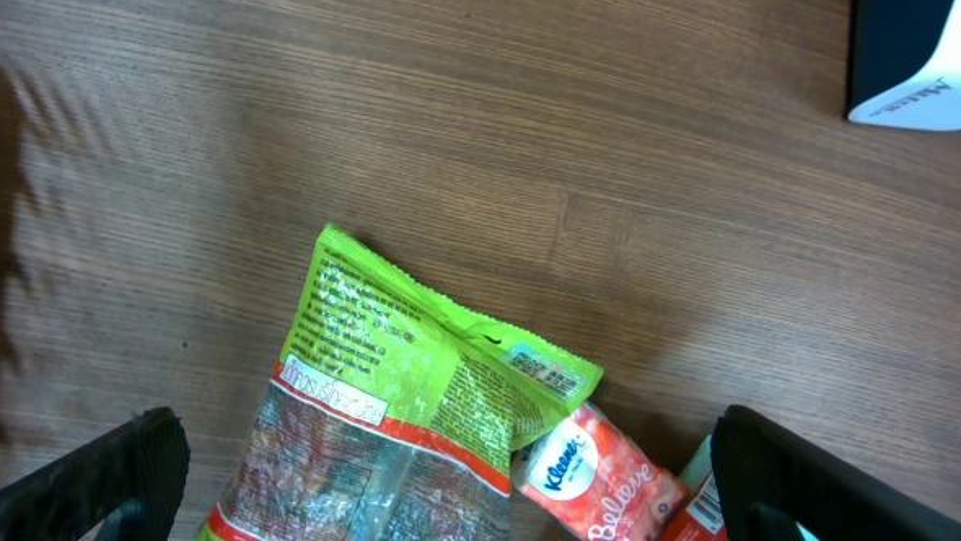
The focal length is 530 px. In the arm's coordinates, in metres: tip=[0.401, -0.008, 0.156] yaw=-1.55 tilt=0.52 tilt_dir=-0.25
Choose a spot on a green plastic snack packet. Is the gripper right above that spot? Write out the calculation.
Green plastic snack packet: at (421, 387)
Where the gripper would land: (403, 342)
Gap right in the picture ≈ 0.008 m
Gap up in the picture ≈ -0.018 m
Picture right, in the arm's axes = (cos(yaw), sin(yaw)) = (cos(-1.55), sin(-1.55)) = (0.021, -1.000)
Picture up, in the arm's axes = (-sin(yaw), cos(yaw)) = (1.000, 0.021)
Move = gap right × picture right + gap up × picture up = 0.008 × (0.021, -1.000) + (-0.018) × (1.000, 0.021) = (-0.018, -0.008) m
Goal = tip + move = (0.401, -0.008) + (-0.018, -0.008) = (0.383, -0.016) m
Length of the move = √((-0.018)² + (-0.008)²) = 0.01970 m
Lined up (within 0.02 m)? 0.01970 < 0.02, so yes
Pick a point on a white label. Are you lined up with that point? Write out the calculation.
White label: at (561, 470)
Where the gripper would land: (403, 342)
Gap right in the picture ≈ 0.075 m
Gap up in the picture ≈ -0.062 m
Picture right, in the arm's axes = (cos(yaw), sin(yaw)) = (cos(-1.55), sin(-1.55)) = (0.021, -1.000)
Picture up, in the arm's axes = (-sin(yaw), cos(yaw)) = (1.000, 0.021)
Move = gap right × picture right + gap up × picture up = 0.075 × (0.021, -1.000) + (-0.062) × (1.000, 0.021) = (-0.060, -0.076) m
Goal = tip + move = (0.401, -0.008) + (-0.060, -0.076) = (0.341, -0.084) m
Length of the move = √((-0.060)² + (-0.076)²) = 0.097 m
Lined up (within 0.02 m)? 0.097 ≥ 0.02, so no
